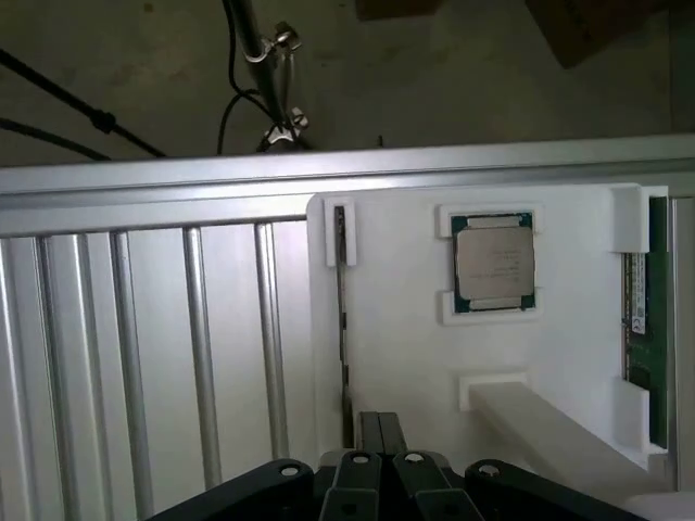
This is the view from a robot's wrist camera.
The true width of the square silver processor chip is 4 centimetres.
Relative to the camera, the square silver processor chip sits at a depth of 23 centimetres.
